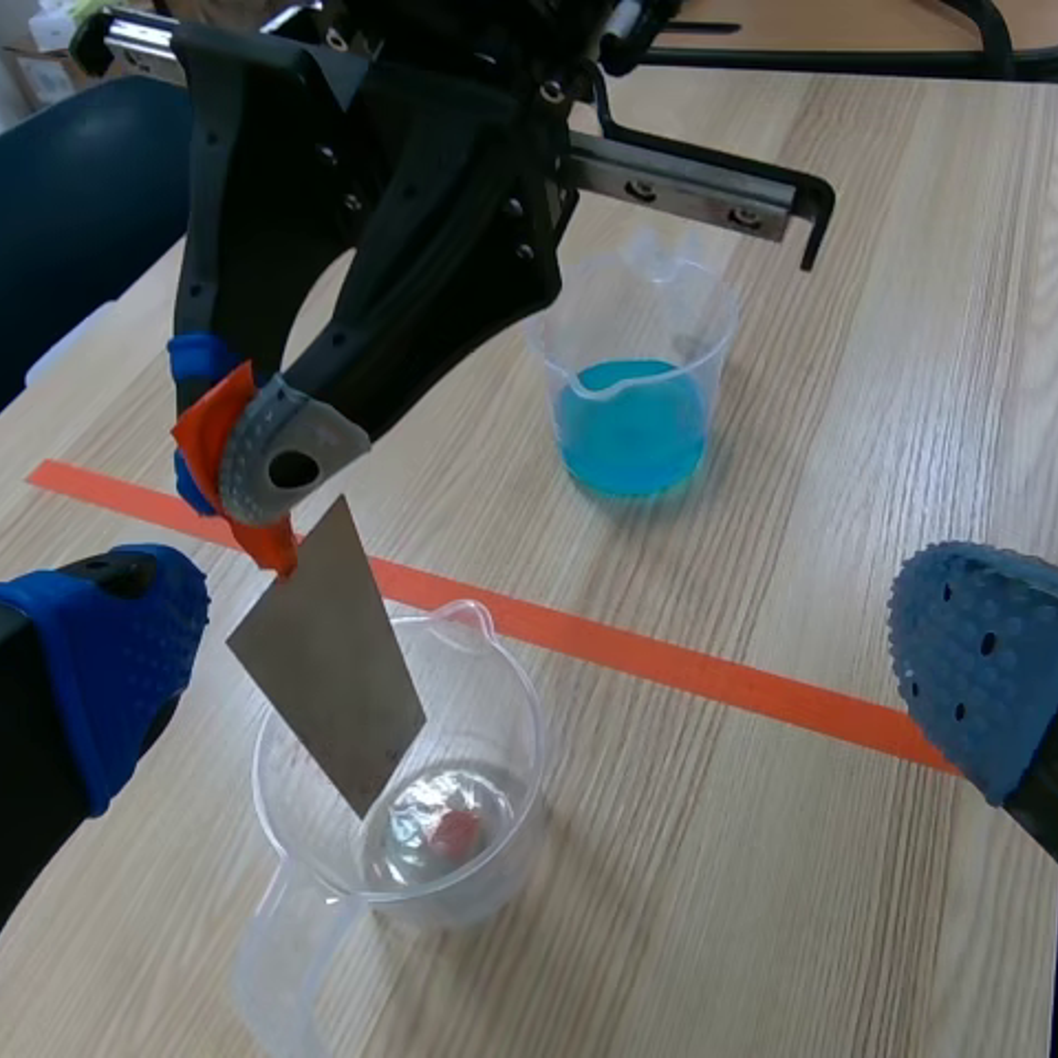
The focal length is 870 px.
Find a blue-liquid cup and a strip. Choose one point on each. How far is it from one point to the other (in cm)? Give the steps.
Blue-liquid cup: pixel (633, 342), depth ~ 44.9 cm
Strip: pixel (834, 715), depth ~ 34.3 cm
Gap in the image plane ~ 18.3 cm
Depth gap = 44.9 - 34.3 = 10.6 cm
Distance = sqrt(gap in the image plane**2 + depth gap**2) = sqrt(18.3**2 + 10.6**2) = 21.1 cm
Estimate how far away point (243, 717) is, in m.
0.388
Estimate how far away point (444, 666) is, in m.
0.311
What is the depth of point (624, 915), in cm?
31.1
